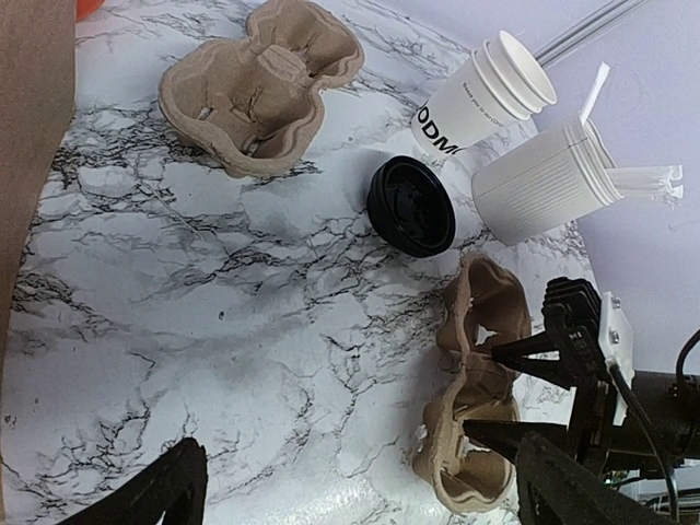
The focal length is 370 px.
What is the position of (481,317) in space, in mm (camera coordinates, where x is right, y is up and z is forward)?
(117, -45, 331)

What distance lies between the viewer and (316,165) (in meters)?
0.29

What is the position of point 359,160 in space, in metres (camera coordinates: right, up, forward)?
(0.002, 0.098, 0.323)

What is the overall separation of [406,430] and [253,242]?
179mm

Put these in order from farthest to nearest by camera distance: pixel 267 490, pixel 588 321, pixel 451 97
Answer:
pixel 451 97, pixel 267 490, pixel 588 321

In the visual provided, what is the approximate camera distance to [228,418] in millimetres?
196

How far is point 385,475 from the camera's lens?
241mm

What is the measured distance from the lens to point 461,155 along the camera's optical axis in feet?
1.41

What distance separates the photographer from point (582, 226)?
2.208 feet

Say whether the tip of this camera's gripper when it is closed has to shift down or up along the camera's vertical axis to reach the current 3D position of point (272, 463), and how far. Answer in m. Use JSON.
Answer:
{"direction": "down", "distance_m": 0.065}

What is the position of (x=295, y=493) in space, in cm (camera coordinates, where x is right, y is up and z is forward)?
(-3.9, -14.1, 20.2)

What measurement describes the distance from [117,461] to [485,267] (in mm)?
302

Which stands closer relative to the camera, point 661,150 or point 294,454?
point 294,454

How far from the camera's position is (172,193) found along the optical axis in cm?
21.7

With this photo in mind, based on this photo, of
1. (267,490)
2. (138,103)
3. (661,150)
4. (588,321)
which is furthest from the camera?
(661,150)

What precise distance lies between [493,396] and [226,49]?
32.7cm

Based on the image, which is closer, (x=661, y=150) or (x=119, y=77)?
(x=119, y=77)

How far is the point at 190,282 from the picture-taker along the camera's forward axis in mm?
209

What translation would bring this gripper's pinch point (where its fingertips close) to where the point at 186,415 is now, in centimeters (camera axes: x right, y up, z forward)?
(-9.8, -2.9, 9.0)

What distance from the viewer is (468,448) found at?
0.853 feet

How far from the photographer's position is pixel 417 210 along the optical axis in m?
0.33

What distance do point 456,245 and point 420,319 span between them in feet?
0.33

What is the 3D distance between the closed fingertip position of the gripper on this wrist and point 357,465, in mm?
161

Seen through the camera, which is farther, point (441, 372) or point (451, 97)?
point (451, 97)

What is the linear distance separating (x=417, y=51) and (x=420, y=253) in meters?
0.35

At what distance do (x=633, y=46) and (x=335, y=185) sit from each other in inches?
28.80

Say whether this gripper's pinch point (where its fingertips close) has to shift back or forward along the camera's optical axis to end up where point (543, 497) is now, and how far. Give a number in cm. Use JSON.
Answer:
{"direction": "back", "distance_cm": 1.9}
